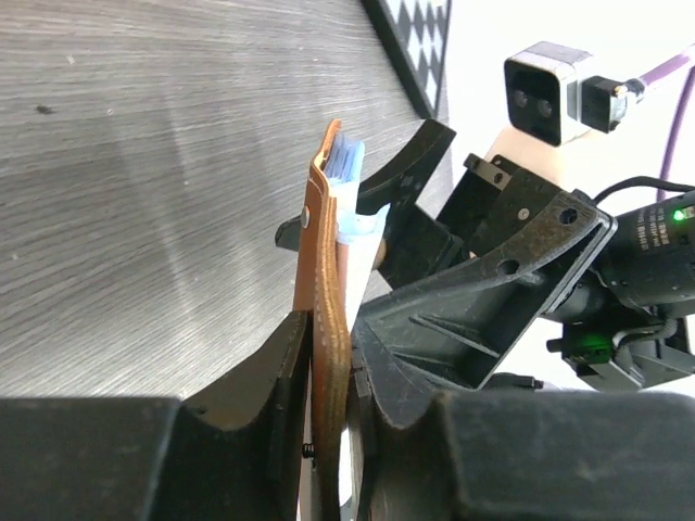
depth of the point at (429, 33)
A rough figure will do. 57 cm.
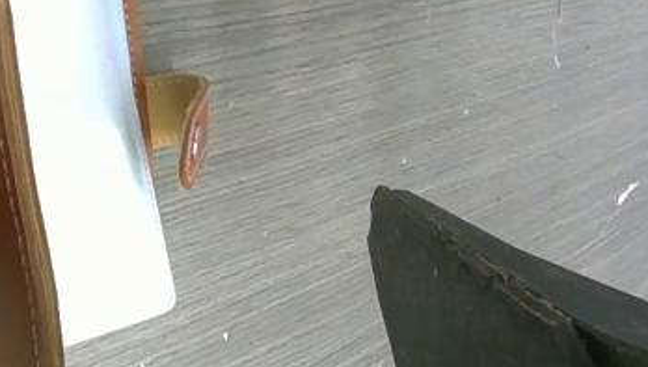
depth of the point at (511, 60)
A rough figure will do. 38 cm.
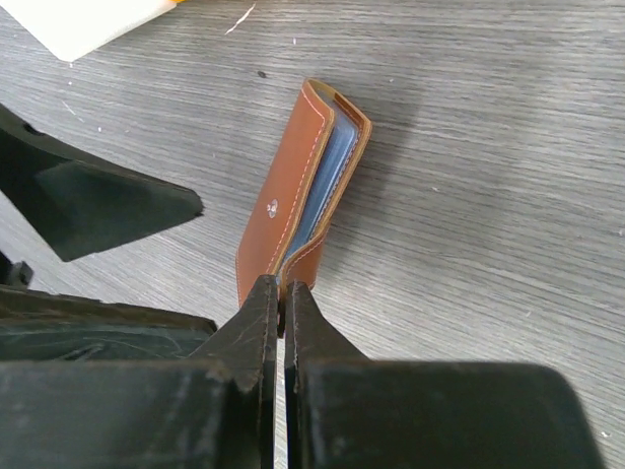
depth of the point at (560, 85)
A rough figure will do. 17 cm.
